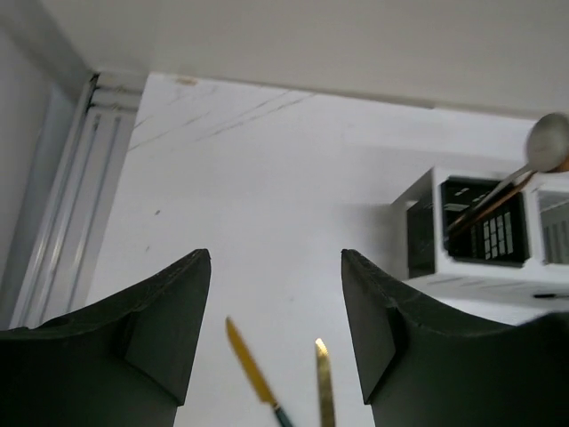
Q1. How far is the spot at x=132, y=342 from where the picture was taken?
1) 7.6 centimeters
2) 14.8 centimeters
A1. 1

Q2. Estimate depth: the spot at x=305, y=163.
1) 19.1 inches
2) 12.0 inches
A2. 1

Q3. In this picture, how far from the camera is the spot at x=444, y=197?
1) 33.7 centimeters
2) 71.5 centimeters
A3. 1

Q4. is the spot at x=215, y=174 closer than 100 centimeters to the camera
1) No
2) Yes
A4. 2

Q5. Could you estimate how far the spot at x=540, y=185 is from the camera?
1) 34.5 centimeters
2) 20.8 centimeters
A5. 1

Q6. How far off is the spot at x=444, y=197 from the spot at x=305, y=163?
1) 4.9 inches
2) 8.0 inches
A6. 2

